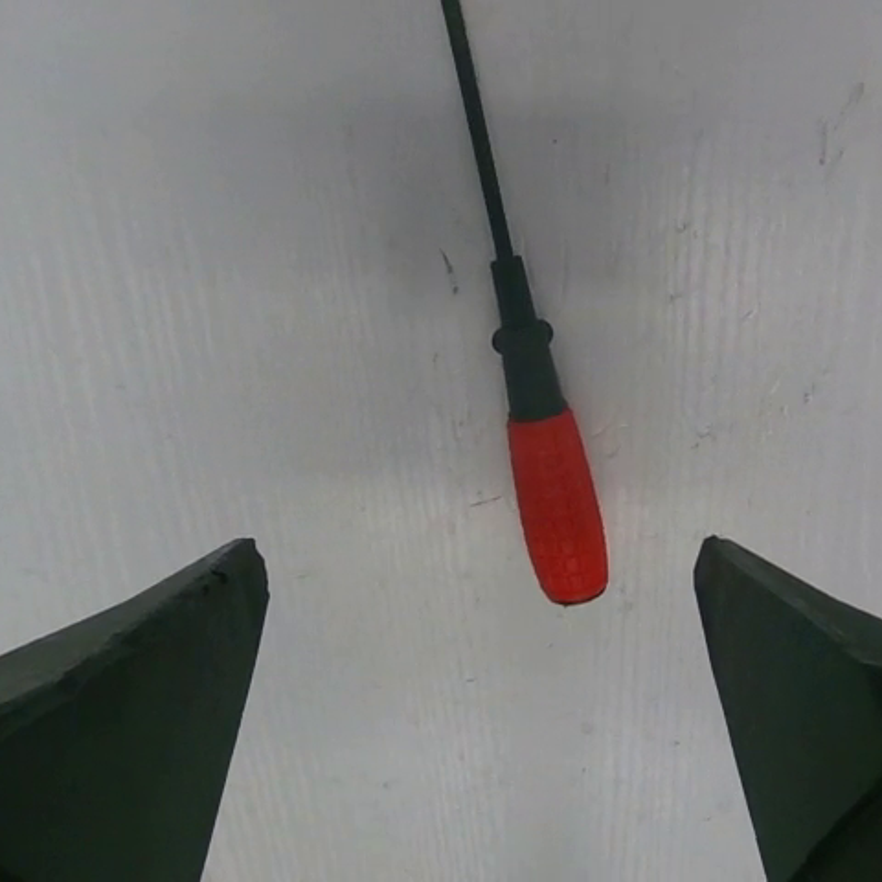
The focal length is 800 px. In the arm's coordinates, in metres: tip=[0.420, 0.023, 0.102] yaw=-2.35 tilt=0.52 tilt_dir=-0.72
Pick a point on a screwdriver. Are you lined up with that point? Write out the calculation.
Screwdriver: at (550, 469)
Going straight down, the gripper lands at: (496, 409)
Offset right in the picture ≈ 0.015 m
Offset up in the picture ≈ -0.011 m
Picture right, in the arm's axes = (cos(yaw), sin(yaw)) = (cos(-2.35), sin(-2.35)) = (-0.703, -0.711)
Picture up, in the arm's axes = (-sin(yaw), cos(yaw)) = (0.711, -0.703)
Move = offset right × picture right + offset up × picture up = 0.015 × (-0.703, -0.711) + (-0.011) × (0.711, -0.703) = (-0.018, -0.003) m
New position = tip + move = (0.420, 0.023) + (-0.018, -0.003) = (0.402, 0.020) m
Distance to move = √((-0.018)² + (-0.003)²) = 0.018 m
Lined up (within 0.02 m)? 0.018 < 0.02, so yes
